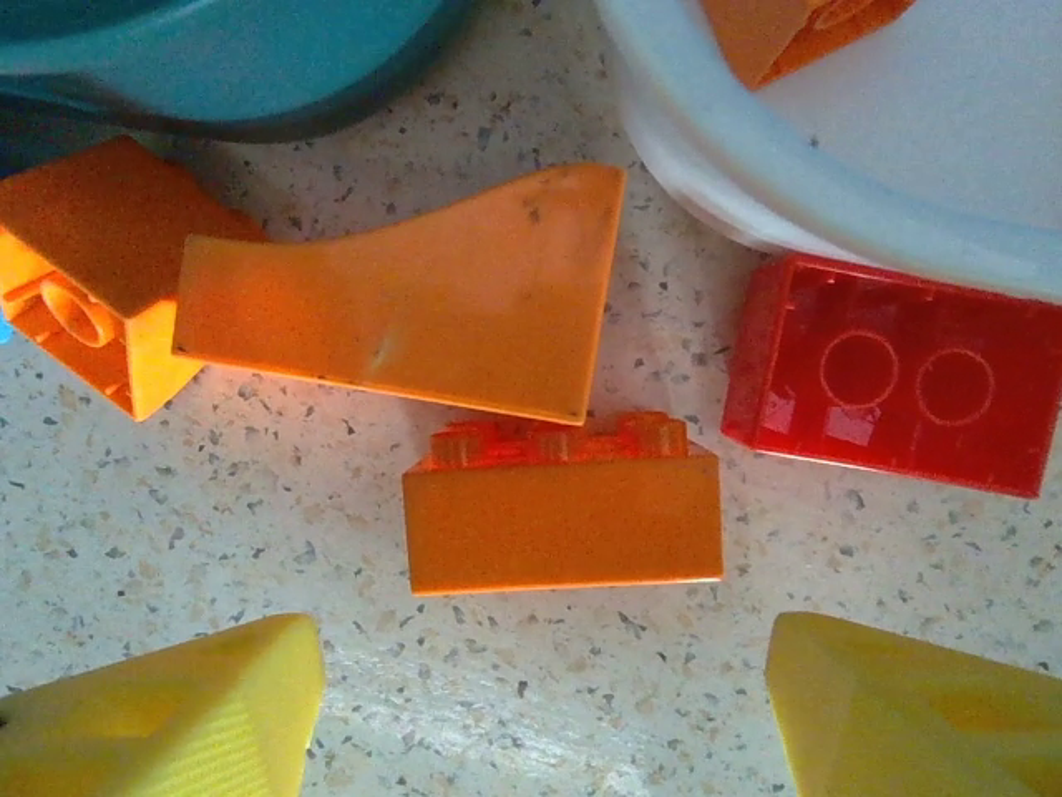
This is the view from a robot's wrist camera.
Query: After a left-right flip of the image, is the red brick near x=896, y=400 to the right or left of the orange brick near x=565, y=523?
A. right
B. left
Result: B
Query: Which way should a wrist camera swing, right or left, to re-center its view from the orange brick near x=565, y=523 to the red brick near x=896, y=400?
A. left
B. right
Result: B
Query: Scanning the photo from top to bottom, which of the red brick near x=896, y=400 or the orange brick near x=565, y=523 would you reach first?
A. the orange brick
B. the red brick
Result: B
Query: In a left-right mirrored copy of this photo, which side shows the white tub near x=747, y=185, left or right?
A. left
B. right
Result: A
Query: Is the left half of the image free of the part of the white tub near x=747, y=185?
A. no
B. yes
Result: B
